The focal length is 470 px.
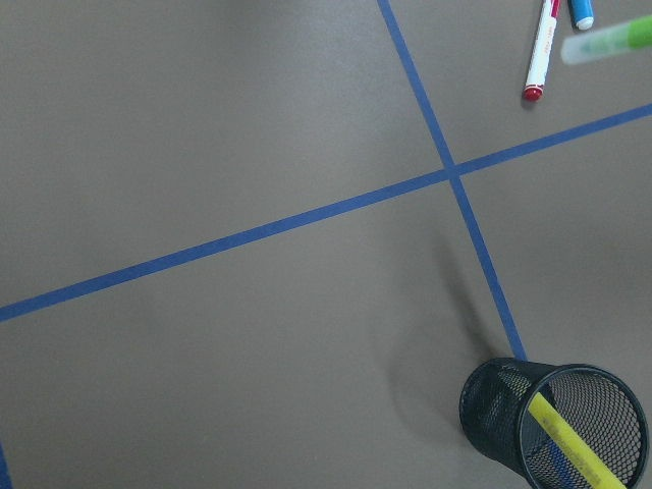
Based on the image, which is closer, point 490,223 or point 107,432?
point 107,432

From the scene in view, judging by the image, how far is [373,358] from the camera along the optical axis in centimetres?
37.8

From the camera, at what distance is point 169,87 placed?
38.9 cm

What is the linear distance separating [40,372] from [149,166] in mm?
173

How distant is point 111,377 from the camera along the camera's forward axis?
351mm

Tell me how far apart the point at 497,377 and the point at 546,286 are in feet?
0.32

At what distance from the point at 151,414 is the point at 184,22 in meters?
0.32

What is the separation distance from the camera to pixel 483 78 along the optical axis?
0.43 meters

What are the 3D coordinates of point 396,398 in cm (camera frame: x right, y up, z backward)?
(5.6, -12.1, -37.6)

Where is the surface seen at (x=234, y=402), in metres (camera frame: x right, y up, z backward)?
(-0.069, -0.119, -0.359)

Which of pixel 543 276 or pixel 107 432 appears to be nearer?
pixel 107 432

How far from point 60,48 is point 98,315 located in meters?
0.22

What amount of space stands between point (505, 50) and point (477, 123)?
8.0 cm

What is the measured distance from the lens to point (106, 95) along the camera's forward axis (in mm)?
381

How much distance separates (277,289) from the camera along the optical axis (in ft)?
1.23

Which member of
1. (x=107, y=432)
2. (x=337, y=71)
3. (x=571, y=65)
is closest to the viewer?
(x=107, y=432)

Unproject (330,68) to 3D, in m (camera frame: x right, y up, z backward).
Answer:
(0.004, 0.154, -0.410)

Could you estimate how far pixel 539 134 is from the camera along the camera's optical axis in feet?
1.40

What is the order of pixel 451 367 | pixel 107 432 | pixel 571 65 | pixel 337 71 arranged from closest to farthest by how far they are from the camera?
pixel 107 432, pixel 451 367, pixel 337 71, pixel 571 65

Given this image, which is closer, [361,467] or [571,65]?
[361,467]

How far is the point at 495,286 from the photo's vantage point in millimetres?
400

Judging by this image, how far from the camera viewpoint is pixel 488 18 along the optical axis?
1.437ft

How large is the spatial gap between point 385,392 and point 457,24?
13.09 inches
